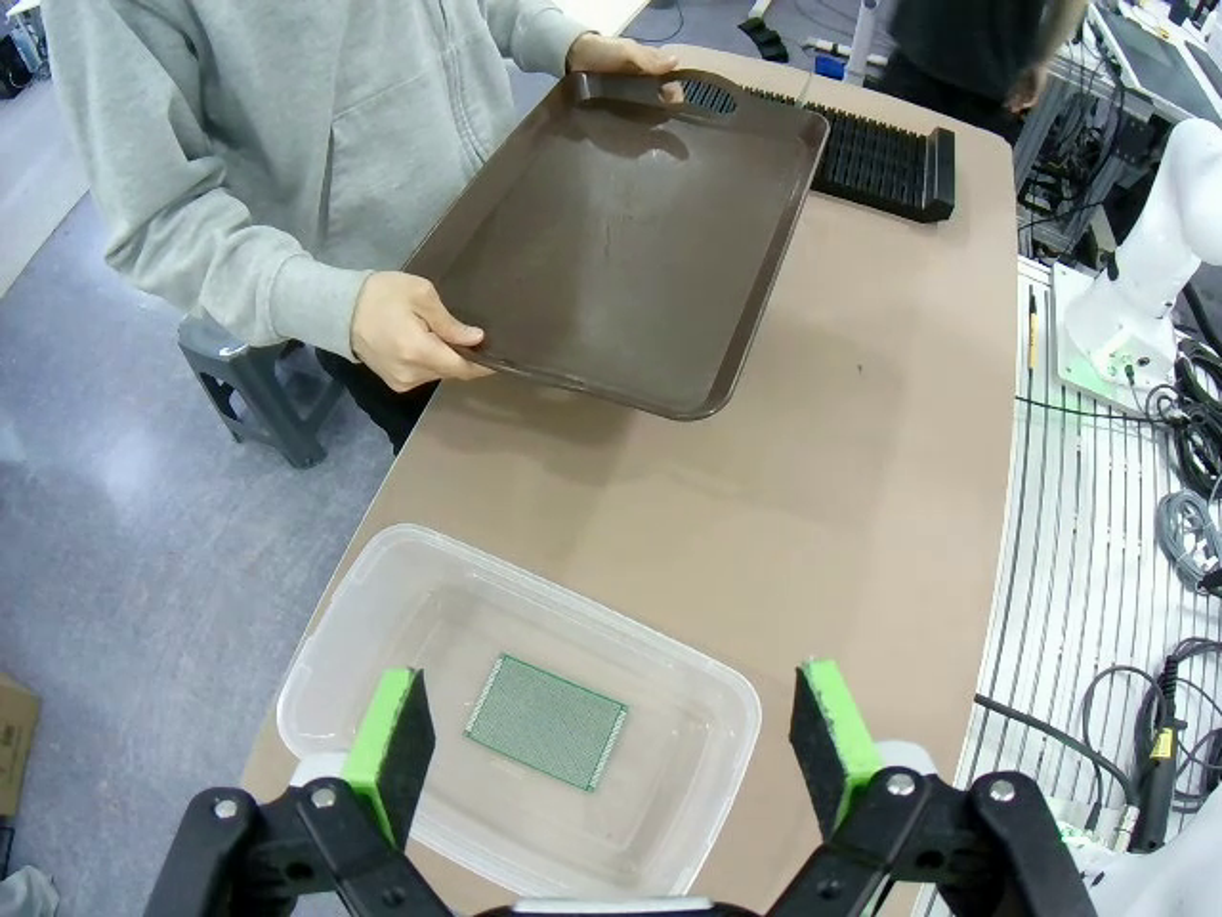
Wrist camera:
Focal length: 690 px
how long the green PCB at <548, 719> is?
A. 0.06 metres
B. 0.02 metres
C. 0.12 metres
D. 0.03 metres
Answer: C.
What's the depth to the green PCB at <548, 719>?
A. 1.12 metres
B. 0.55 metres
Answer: B.
